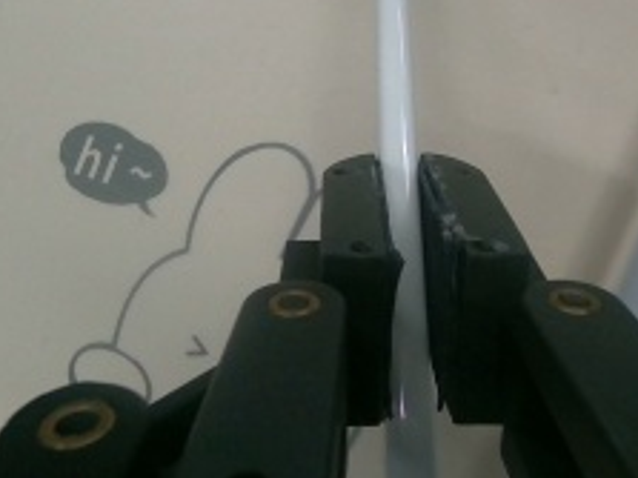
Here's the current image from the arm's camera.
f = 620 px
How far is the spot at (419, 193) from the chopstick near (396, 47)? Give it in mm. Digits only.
42
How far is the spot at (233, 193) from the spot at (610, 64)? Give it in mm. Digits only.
82
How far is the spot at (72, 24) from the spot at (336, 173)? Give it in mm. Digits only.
98
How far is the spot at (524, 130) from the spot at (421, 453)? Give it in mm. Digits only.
66
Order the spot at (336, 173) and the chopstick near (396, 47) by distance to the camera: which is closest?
spot at (336, 173)
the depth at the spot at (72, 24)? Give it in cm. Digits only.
16.4
